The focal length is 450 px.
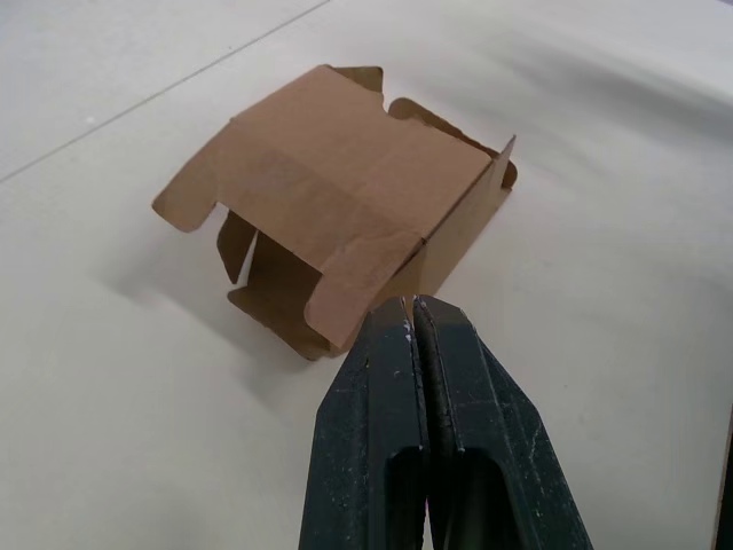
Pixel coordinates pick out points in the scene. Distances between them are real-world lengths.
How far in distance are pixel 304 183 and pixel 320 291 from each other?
0.048 metres

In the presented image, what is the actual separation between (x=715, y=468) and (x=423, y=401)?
21.9 centimetres

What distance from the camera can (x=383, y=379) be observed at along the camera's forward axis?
66mm

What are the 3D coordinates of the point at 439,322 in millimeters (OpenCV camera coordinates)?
(12, 8, 75)

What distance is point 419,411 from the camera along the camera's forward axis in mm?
62

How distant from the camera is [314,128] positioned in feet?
0.678

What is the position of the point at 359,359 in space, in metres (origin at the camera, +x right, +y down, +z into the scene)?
(-0.001, 0.014, 0.074)

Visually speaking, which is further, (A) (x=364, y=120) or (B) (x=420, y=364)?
(A) (x=364, y=120)

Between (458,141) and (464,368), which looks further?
(458,141)

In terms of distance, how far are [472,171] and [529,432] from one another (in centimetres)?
15.8

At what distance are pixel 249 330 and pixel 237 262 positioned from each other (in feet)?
0.118

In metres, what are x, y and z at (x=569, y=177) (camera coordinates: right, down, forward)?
(0.142, -0.068, 0.317)

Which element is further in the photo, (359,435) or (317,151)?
(317,151)

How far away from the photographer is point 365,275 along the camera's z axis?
16.9cm

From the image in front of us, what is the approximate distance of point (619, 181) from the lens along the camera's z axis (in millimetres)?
321

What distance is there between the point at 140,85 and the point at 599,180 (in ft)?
1.131

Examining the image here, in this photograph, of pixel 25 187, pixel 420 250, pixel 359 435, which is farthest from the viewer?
pixel 25 187

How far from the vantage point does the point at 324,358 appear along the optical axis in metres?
0.214

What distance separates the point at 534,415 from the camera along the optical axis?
0.208 feet

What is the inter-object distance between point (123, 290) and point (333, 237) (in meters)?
0.122

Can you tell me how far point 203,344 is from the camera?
0.212 m

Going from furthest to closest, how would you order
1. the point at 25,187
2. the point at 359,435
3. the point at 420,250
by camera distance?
the point at 25,187 > the point at 420,250 > the point at 359,435

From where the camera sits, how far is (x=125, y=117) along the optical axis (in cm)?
31.5
